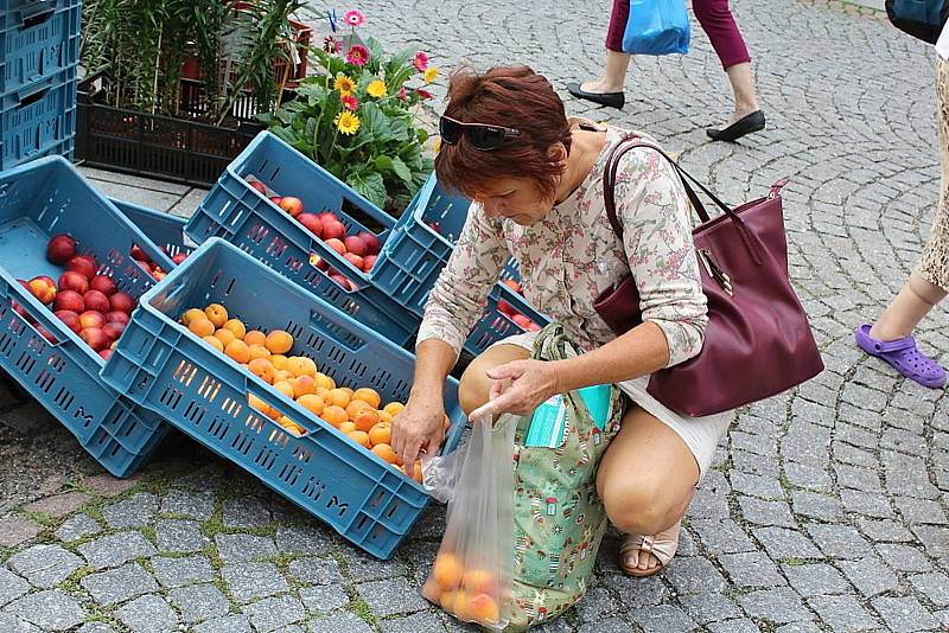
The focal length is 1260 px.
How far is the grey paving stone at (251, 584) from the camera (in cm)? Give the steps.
Opposite edges: (227, 587), (282, 575)
Actual size: about 14.0 cm
Apparent size = sqrt((282 - 227)^2 + (587 - 575)^2) = 56 px
Distance = focal length * actual size / apparent size = 1260 * 14.0 / 56 = 315.0 cm
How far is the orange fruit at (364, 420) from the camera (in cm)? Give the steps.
Opposite edges: (352, 419), (379, 419)
Actual size: about 7.3 cm
Apparent size = 379 - 352 = 27 px
Distance = focal length * actual size / apparent size = 1260 * 7.3 / 27 = 340.7 cm
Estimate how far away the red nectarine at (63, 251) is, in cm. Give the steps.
Opposite edges: (61, 233), (61, 266)
Actual size: about 10.1 cm
Apparent size = 266 - 233 = 33 px
Distance = focal length * actual size / apparent size = 1260 * 10.1 / 33 = 385.6 cm
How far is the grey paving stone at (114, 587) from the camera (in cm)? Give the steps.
Opposite edges: (88, 593), (151, 575)
Actual size: about 15.8 cm
Apparent size = sqrt((151 - 88)^2 + (593 - 575)^2) = 66 px
Distance = focal length * actual size / apparent size = 1260 * 15.8 / 66 = 301.6 cm
